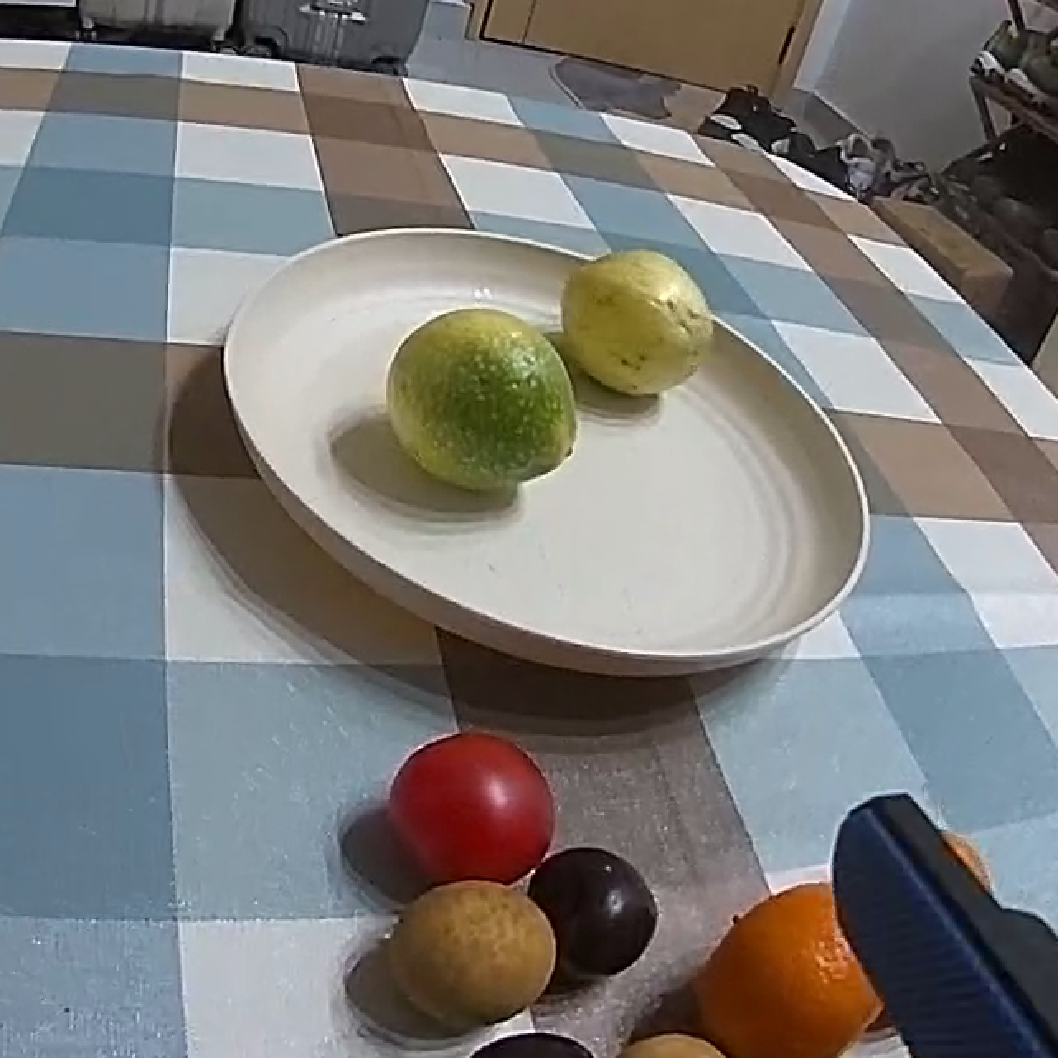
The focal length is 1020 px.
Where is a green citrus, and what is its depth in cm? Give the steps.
Location: (484, 401)
Endpoints: (425, 322), (535, 479)
Size in pixels = √((535 - 425)² + (479 - 322)²) = 192 px
Actual size ≈ 5.1 cm
Distance = focal length · actual size / size in pixels = 1020 · 5.1 / 192 = 27.1 cm
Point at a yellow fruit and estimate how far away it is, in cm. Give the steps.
Location: (636, 321)
Endpoints: (566, 282), (701, 362)
Size in pixels = √((701 - 566)² + (362 - 282)²) = 157 px
Actual size ≈ 5.3 cm
Distance = focal length · actual size / size in pixels = 1020 · 5.3 / 157 = 34.4 cm
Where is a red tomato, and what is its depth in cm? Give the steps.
Location: (471, 807)
Endpoints: (385, 810), (555, 806)
Size in pixels = √((555 - 385)² + (810 - 806)²) = 170 px
Actual size ≈ 3.3 cm
Distance = focal length · actual size / size in pixels = 1020 · 3.3 / 170 = 19.8 cm
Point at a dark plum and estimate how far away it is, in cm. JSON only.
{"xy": [596, 911], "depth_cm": 17.7}
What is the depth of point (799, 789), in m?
0.235
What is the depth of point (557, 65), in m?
2.310
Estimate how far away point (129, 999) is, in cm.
16.3
